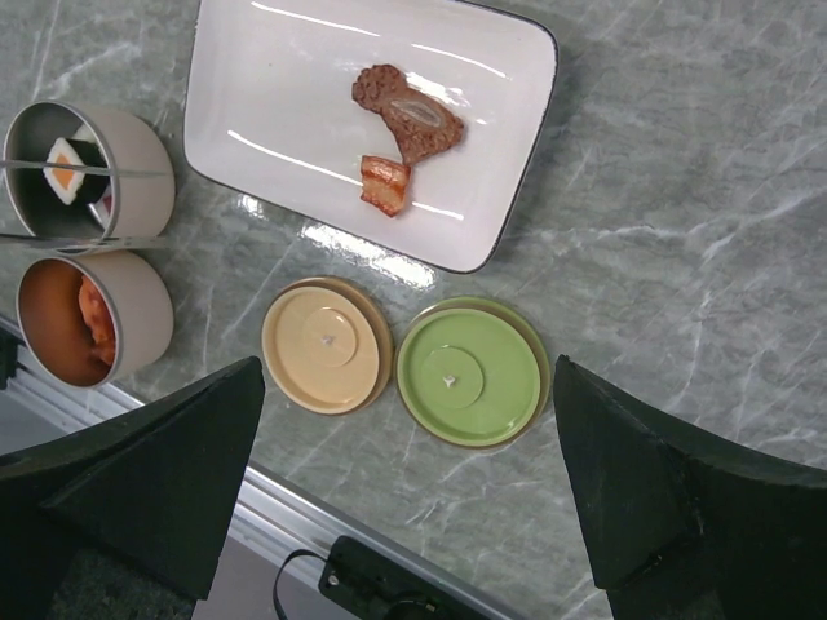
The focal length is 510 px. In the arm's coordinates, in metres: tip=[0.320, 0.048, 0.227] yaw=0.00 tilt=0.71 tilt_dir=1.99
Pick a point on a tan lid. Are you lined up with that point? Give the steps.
Tan lid: pixel (327, 345)
Spot straight below the gripper: (523, 264)
Gap right in the image: about -0.148 m
Gap up in the image: about -0.069 m
Image right, in the arm's axes = (cos(yaw), sin(yaw)) = (cos(0.00), sin(0.00)) = (1.000, 0.000)
Image up, in the arm's axes = (-sin(yaw), cos(yaw)) = (0.000, 1.000)
Move = gap right * image right + gap up * image up = -0.148 * (1.000, 0.000) + (-0.069) * (0.000, 1.000) = (-0.148, -0.069) m
Target = tip + move = (0.320, 0.048) + (-0.148, -0.069) = (0.172, -0.021) m
Distance to move = sqrt((-0.148)^2 + (-0.069)^2) = 0.163 m
Lined up (within 0.02 m)? 0.163 >= 0.02, so no
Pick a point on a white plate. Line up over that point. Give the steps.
White plate: pixel (284, 91)
Spot straight below the gripper: (523, 264)
Gap right in the image: about -0.172 m
Gap up in the image: about 0.119 m
Image right, in the arm's axes = (cos(yaw), sin(yaw)) = (cos(0.00), sin(0.00)) = (1.000, 0.000)
Image up, in the arm's axes = (-sin(yaw), cos(yaw)) = (0.000, 1.000)
Move = gap right * image right + gap up * image up = -0.172 * (1.000, 0.000) + 0.119 * (0.000, 1.000) = (-0.172, 0.119) m
Target = tip + move = (0.320, 0.048) + (-0.172, 0.119) = (0.148, 0.167) m
Distance to move = sqrt((-0.172)^2 + 0.119^2) = 0.209 m
Lined up to begin with (within 0.02 m)? 0.209 >= 0.02, so no
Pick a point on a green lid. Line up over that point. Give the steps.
Green lid: pixel (472, 372)
Spot straight below the gripper: (523, 264)
Gap right in the image: about -0.031 m
Gap up in the image: about -0.078 m
Image right, in the arm's axes = (cos(yaw), sin(yaw)) = (cos(0.00), sin(0.00)) = (1.000, 0.000)
Image up, in the arm's axes = (-sin(yaw), cos(yaw)) = (0.000, 1.000)
Move = gap right * image right + gap up * image up = -0.031 * (1.000, 0.000) + (-0.078) * (0.000, 1.000) = (-0.031, -0.078) m
Target = tip + move = (0.320, 0.048) + (-0.031, -0.078) = (0.289, -0.030) m
Distance to move = sqrt((-0.031)^2 + (-0.078)^2) = 0.084 m
Lined up to begin with (within 0.02 m)? 0.084 >= 0.02, so no
